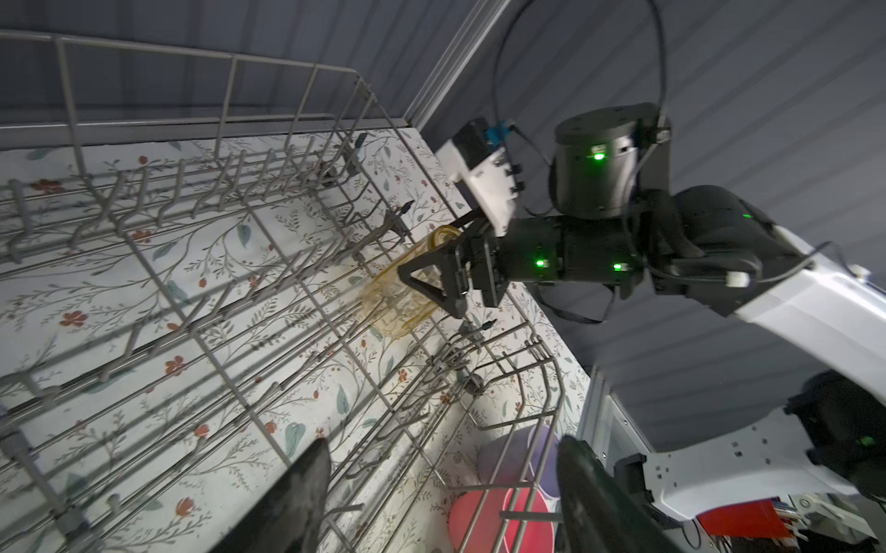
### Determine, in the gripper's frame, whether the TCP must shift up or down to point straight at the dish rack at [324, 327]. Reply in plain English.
In gripper coordinates, pointing straight at the dish rack at [324, 327] requires the gripper to move down.

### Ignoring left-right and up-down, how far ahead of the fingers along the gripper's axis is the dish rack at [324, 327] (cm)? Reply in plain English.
The gripper's remaining advance to be level with the dish rack at [324, 327] is 24.7 cm.

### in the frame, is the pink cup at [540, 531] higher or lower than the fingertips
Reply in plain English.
The pink cup at [540, 531] is lower in the frame.

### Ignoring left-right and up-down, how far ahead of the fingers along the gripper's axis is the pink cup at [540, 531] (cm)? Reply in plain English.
The gripper's remaining advance to be level with the pink cup at [540, 531] is 13.0 cm.

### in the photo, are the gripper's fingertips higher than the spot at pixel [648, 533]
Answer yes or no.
Yes.

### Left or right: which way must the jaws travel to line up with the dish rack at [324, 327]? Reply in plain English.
Relative to the gripper, the dish rack at [324, 327] is on the left.

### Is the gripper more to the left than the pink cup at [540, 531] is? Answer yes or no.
yes

